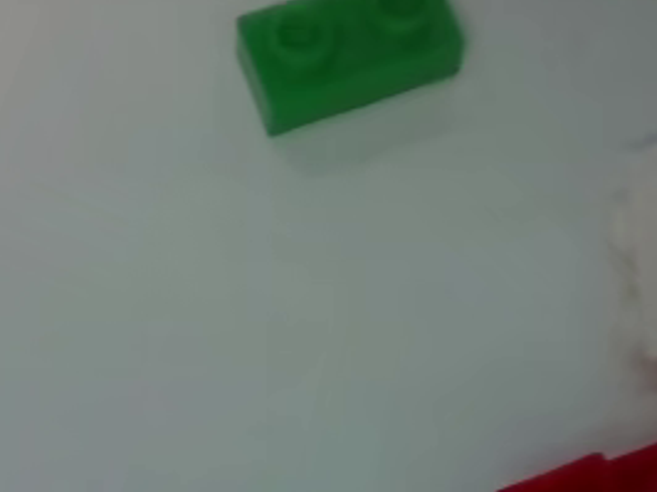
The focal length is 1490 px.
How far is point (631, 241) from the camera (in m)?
0.220
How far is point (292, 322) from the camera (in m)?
0.219
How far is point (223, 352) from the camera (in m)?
0.218
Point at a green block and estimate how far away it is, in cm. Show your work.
Pixel: (332, 50)
Edge pixels: (247, 78), (454, 11)
Apparent size = √((454 - 247)² + (78 - 11)²) = 218 px
Real size ≈ 3.3 cm
Distance from the camera = focal length · real size / apparent size = 1490 · 3.3 / 218 = 22.6 cm
